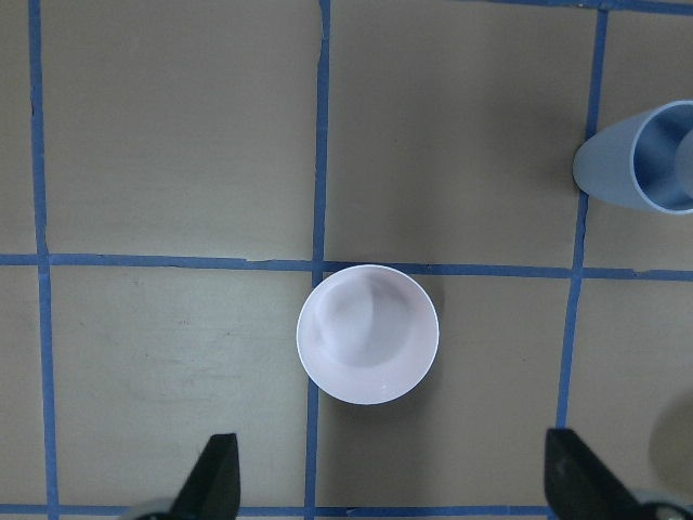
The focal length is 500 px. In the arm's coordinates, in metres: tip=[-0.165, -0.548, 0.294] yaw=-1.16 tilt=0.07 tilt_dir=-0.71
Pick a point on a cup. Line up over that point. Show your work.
Cup: at (617, 172)
Going straight down, the gripper lands at: (345, 298)
Error right in the image ~ 0.199 m
Error up in the image ~ 0.102 m
Image right, in the arm's axes = (cos(yaw), sin(yaw)) = (cos(-1.16), sin(-1.16)) = (0.399, -0.917)
Image up, in the arm's axes = (-sin(yaw), cos(yaw)) = (0.917, 0.399)
Move = error right * image right + error up * image up = 0.199 * (0.399, -0.917) + 0.102 * (0.917, 0.399) = (0.173, -0.142) m
Goal = tip + move = (-0.165, -0.548) + (0.173, -0.142) = (0.008, -0.690) m
Length of the move = sqrt(0.173**2 + (-0.142)**2) = 0.224 m
Lined up already (within 0.02 m)? 0.224 >= 0.02, so no
